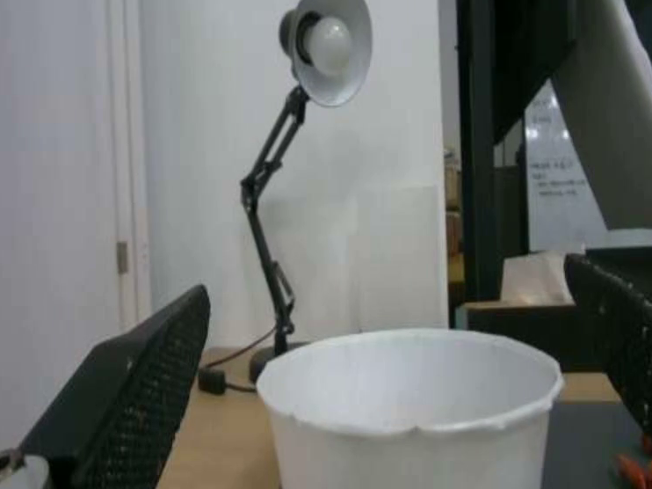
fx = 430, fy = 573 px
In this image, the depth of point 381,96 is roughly 82.1 cm.
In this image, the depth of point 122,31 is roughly 80.3 cm.
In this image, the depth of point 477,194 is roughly 91.9 cm.
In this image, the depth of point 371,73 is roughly 82.7 cm.
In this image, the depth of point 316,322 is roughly 86.6 cm.
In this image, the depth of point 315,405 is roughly 40.9 cm.
